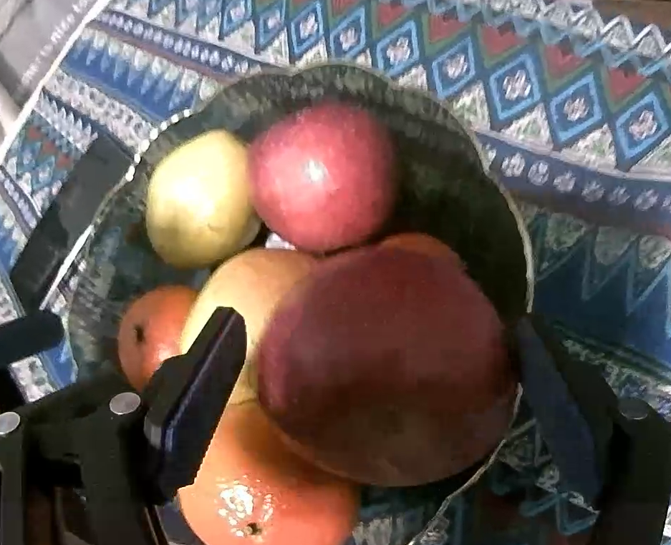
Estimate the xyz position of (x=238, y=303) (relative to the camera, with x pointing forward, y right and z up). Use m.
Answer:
(0.161, -0.036, -0.012)

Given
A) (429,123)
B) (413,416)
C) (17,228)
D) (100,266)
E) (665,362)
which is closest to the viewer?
(413,416)

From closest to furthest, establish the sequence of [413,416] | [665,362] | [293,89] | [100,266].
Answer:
[413,416]
[665,362]
[293,89]
[100,266]

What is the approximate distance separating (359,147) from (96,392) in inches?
5.09

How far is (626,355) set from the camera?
137mm

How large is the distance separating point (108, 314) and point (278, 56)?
0.655ft

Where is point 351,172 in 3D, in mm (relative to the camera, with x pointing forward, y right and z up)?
(163, 6, 38)

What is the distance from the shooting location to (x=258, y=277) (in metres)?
0.166

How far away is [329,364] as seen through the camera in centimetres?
10.7

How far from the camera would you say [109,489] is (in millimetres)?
61

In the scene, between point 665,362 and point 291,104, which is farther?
point 291,104

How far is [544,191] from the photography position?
0.184 meters

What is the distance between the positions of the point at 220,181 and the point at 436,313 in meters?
0.137

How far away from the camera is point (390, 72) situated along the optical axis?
23.2cm

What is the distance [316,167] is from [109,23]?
1.123 feet

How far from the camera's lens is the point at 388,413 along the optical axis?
0.105m

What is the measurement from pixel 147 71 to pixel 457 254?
0.308 meters

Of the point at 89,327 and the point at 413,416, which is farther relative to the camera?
the point at 89,327

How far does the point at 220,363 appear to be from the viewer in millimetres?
101

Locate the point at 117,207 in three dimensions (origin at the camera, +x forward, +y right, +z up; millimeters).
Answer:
(244, -133, 35)

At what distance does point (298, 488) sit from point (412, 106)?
153 mm

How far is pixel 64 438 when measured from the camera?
3.00 inches

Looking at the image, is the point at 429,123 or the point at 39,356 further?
the point at 39,356
